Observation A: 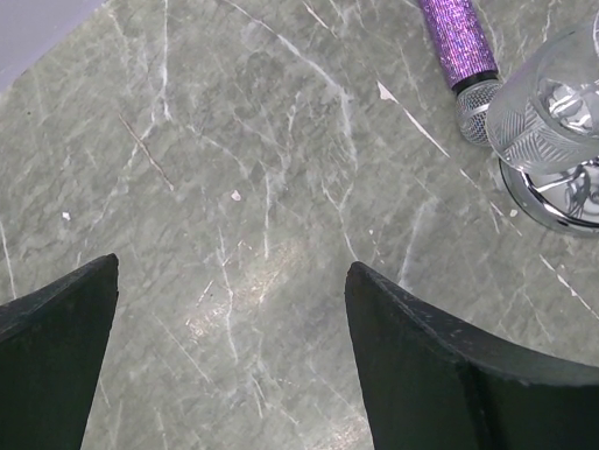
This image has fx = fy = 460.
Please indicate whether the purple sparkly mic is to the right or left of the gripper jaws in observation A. Right
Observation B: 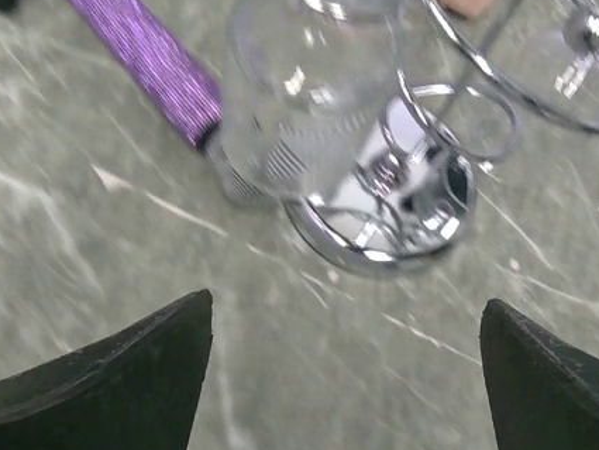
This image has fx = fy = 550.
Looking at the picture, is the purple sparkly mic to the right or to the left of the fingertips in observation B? Left
